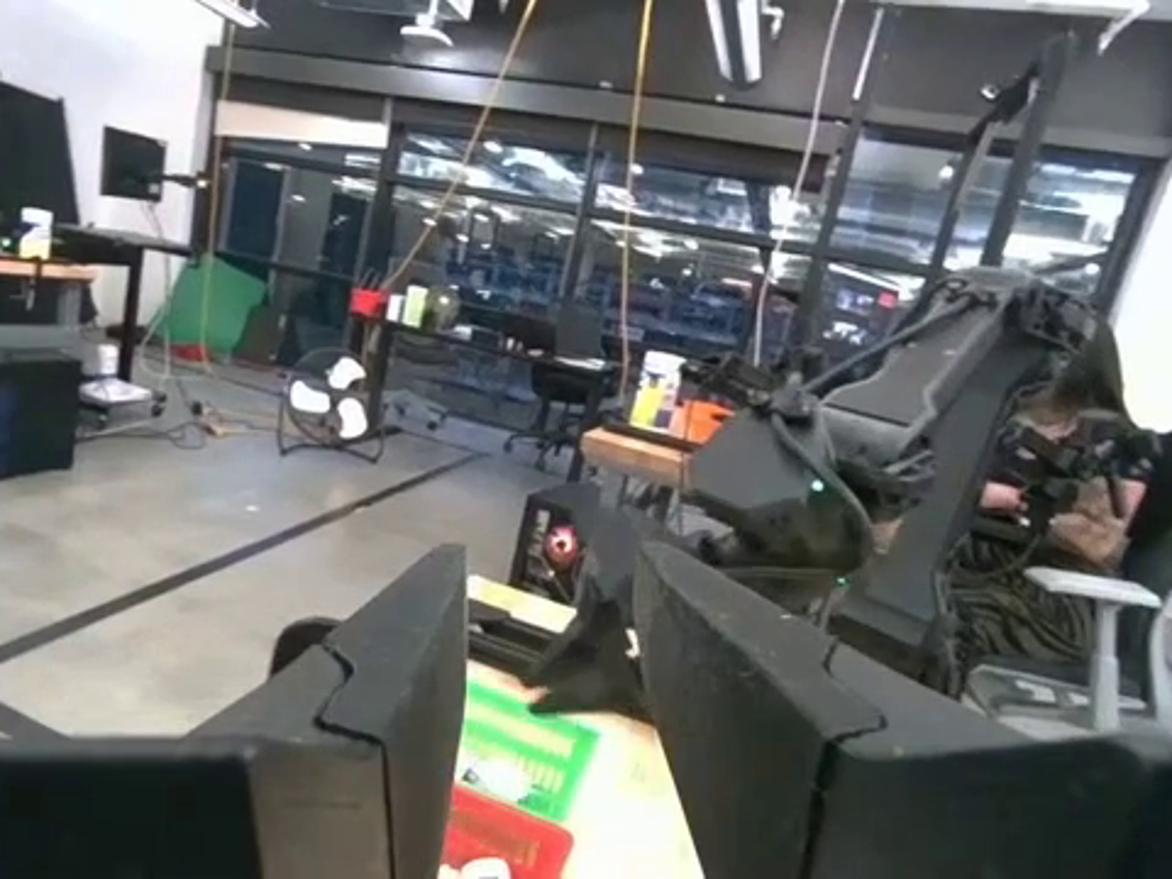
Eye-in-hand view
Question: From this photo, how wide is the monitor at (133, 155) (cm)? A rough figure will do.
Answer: 30 centimetres

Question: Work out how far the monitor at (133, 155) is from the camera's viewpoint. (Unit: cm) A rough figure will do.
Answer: 378 centimetres

